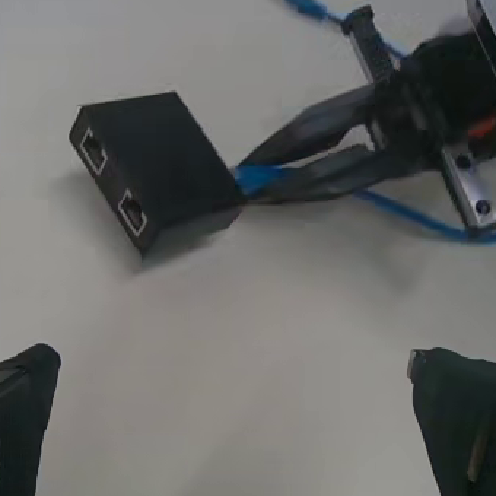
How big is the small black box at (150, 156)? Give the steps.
Actual span: about 6.0 cm
Edges: (117, 101), (199, 237)
Apparent span = sqrt((199 - 117)^2 + (237 - 101)^2) = 159 px
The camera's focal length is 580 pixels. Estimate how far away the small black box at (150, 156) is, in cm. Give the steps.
Distance = focal length * actual span / apparent span = 580 * 6.0 / 159 = 21.9 cm
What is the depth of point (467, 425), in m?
0.08
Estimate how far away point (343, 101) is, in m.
0.24
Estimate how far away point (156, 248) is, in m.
0.21
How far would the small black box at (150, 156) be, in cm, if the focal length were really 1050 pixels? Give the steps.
Distance = focal length * actual span / apparent span = 1050 * 6.0 / 159 = 39.6 cm
